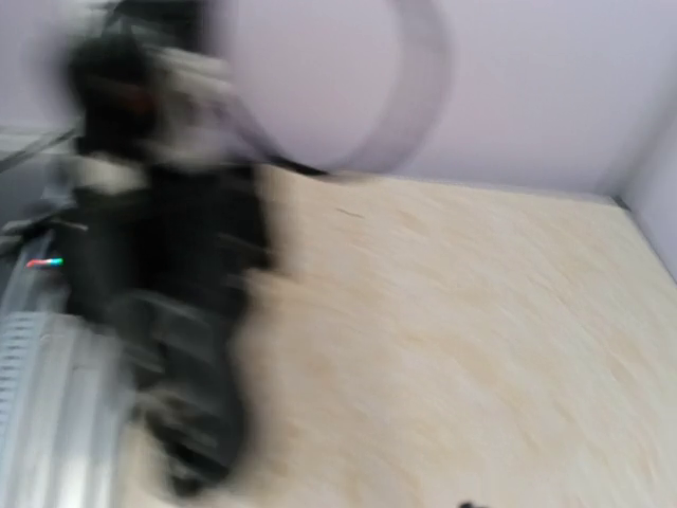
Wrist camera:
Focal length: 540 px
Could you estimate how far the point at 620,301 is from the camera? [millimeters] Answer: The point at 620,301 sits about 649 millimeters away.
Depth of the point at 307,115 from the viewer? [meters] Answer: Depth: 0.722 meters.
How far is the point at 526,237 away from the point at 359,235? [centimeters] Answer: About 23.9 centimeters, straight-line.
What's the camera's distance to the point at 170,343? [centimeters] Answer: I'd say 14.3 centimeters.
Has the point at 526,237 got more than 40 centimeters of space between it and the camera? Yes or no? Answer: Yes.
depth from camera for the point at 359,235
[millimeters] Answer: It's about 641 millimeters away.
